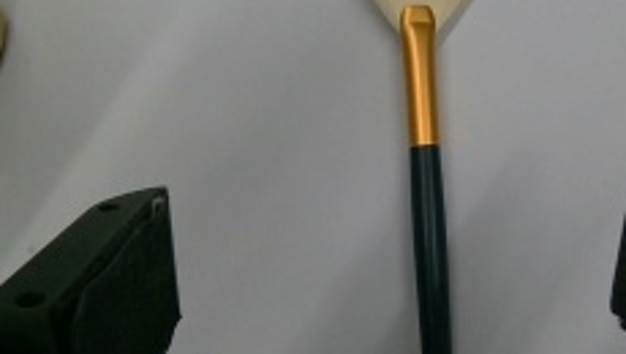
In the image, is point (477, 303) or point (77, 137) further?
point (77, 137)

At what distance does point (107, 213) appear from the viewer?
3.75 inches

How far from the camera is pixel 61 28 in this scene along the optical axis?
16.5 cm

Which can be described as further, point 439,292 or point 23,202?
point 23,202

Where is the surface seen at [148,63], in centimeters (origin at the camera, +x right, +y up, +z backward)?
(-4.2, 2.9, -16.0)

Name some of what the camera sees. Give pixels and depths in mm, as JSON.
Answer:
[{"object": "brush", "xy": [431, 249], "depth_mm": 138}]

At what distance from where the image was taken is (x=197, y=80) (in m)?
0.157

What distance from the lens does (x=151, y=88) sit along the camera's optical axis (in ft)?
0.521

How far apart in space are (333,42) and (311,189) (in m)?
0.038

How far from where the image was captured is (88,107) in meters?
0.161

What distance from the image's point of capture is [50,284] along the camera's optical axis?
0.245 feet

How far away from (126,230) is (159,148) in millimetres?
68

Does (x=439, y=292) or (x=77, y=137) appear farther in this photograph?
(x=77, y=137)

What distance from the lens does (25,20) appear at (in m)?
0.168

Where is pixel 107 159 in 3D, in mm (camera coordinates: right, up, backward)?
(-53, 4, -158)

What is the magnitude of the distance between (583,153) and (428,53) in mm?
45

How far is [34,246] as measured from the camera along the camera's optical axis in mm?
157

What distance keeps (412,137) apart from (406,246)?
2.6 cm
